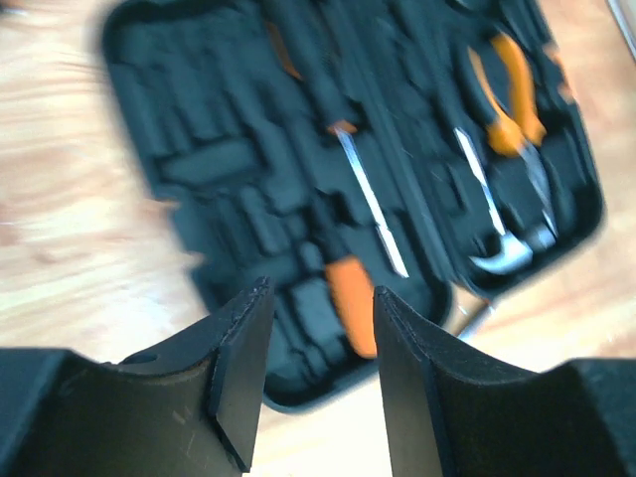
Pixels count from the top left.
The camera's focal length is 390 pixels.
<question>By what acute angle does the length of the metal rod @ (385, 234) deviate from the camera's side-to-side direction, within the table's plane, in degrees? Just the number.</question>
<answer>65</answer>
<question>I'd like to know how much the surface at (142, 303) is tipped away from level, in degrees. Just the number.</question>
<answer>0</answer>
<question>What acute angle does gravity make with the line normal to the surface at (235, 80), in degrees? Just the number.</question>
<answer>4</answer>
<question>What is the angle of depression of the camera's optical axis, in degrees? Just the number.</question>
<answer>74</answer>
